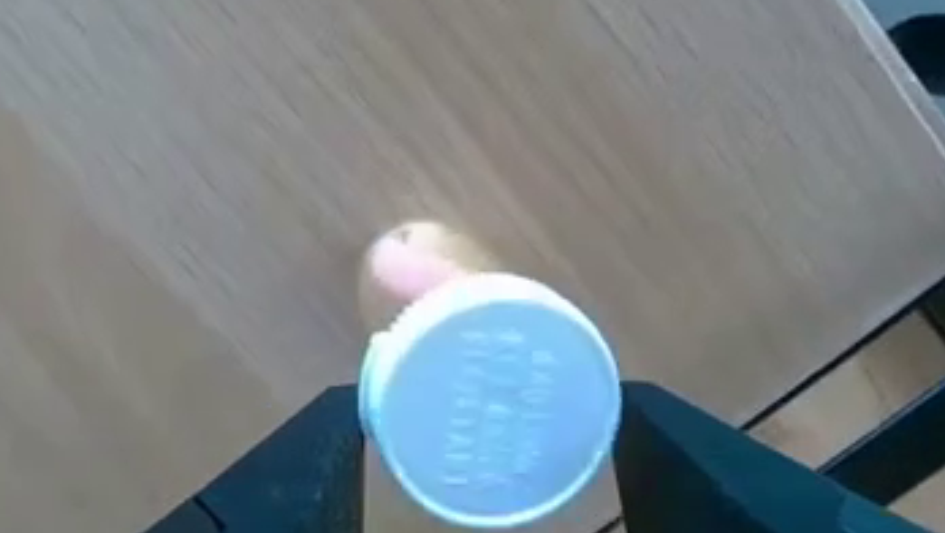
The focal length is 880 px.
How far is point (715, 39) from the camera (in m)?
0.143
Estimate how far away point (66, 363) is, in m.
0.156
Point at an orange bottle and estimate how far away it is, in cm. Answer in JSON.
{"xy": [482, 401], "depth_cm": 9.5}
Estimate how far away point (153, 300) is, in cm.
15.3
